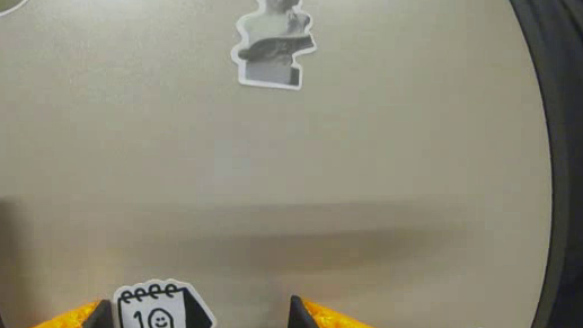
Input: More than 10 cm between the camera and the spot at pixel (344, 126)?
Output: yep
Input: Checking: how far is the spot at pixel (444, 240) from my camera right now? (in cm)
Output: around 18.5 cm
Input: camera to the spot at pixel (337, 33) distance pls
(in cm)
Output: around 17.6 cm
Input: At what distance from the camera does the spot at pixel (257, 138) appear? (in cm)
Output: around 16.0 cm
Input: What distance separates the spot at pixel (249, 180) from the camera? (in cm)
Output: around 15.8 cm
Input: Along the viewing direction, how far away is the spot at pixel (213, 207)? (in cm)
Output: around 15.2 cm
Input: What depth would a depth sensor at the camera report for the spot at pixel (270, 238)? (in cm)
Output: around 15.8 cm
